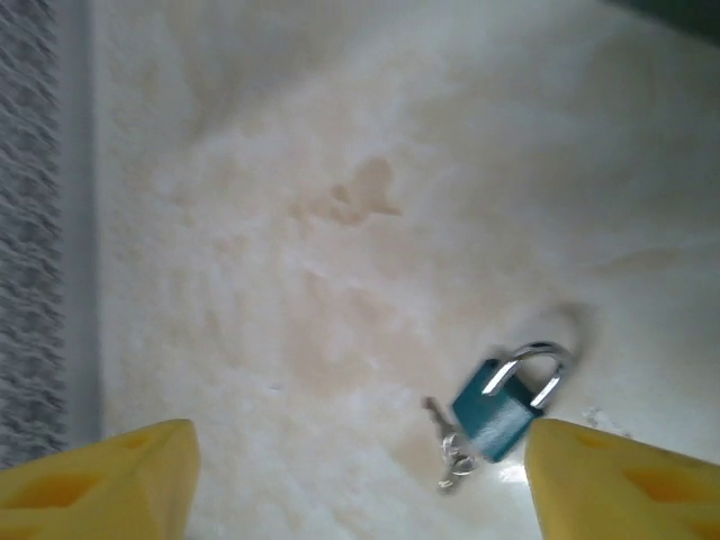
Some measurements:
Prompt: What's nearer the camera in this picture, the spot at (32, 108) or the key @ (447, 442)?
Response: The key @ (447, 442)

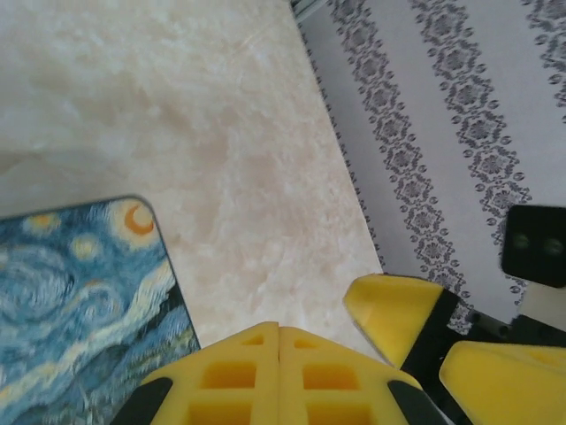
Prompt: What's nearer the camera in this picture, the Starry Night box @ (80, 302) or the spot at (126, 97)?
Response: The Starry Night box @ (80, 302)

